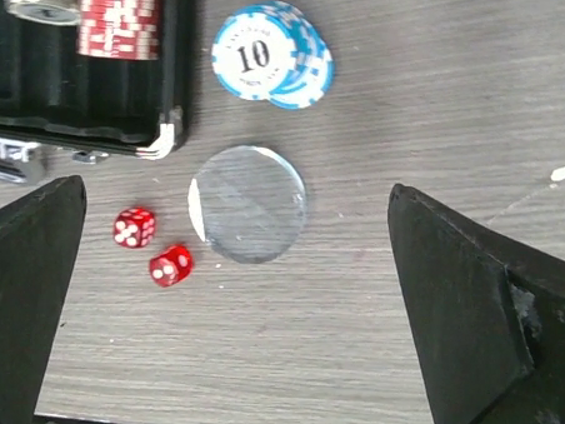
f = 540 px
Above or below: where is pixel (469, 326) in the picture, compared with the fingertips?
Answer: below
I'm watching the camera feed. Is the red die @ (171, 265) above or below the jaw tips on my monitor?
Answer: below
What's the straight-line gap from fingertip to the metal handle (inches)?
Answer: 9.2 inches
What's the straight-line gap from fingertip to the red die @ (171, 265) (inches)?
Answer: 6.3 inches
